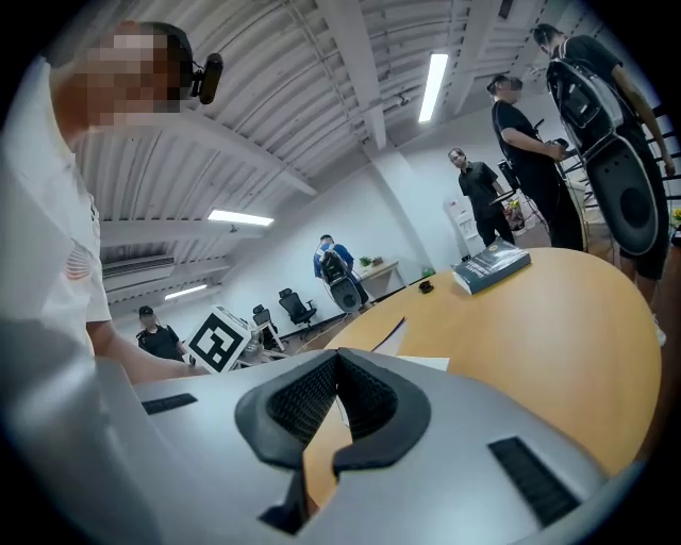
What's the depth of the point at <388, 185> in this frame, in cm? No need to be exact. 270cm
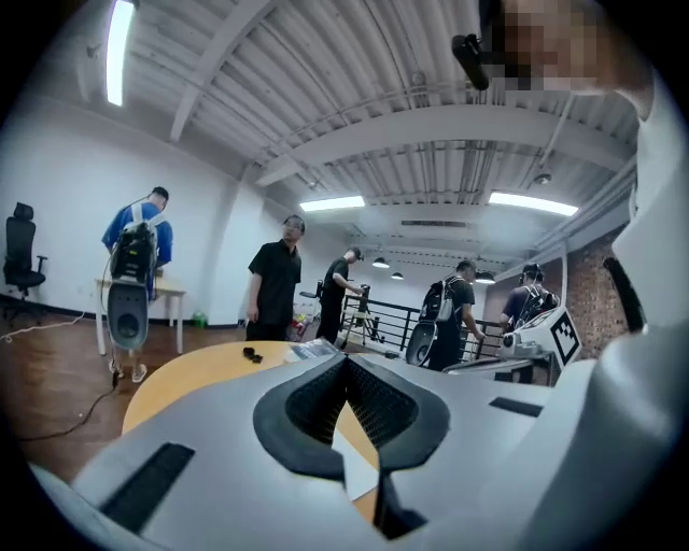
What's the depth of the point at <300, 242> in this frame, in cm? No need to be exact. 402cm
